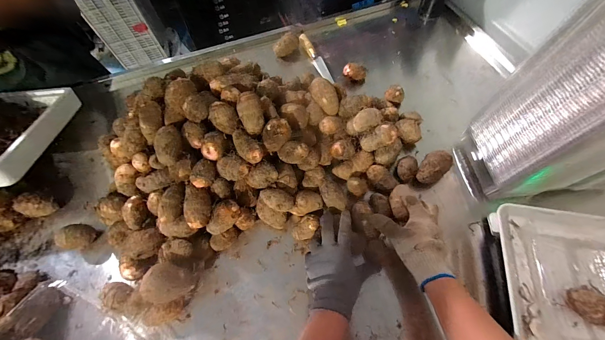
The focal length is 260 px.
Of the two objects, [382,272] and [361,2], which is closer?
[382,272]

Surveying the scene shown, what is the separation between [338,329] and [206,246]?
0.880 ft

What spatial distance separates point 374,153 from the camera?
54.8cm

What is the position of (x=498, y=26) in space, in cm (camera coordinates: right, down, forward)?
(52.5, -38.4, 69.3)

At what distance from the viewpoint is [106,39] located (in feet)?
5.30

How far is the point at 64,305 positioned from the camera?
466mm

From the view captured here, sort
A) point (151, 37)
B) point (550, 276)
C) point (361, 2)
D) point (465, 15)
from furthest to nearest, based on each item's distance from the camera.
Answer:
point (151, 37)
point (361, 2)
point (465, 15)
point (550, 276)

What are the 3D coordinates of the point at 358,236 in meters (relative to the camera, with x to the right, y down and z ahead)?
(0.102, 0.122, 0.473)

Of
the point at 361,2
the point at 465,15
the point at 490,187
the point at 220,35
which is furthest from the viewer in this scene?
the point at 220,35

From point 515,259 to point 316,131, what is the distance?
40.0 cm

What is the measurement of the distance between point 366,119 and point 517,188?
0.952 feet

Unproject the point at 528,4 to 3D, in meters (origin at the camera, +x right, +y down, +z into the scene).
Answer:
(0.553, -0.403, 0.630)

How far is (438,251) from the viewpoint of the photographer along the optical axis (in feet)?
1.34

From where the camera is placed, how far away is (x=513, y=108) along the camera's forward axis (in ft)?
1.39

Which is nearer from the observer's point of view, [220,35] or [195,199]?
[195,199]

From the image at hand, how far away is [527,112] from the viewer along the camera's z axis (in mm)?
403

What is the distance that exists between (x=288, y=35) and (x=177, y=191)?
0.53 metres

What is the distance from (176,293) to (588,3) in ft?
2.27

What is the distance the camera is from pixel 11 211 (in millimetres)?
532

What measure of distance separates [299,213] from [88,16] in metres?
1.83

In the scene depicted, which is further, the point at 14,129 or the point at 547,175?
the point at 14,129

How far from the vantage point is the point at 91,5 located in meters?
1.44

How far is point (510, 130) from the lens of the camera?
43.7 cm
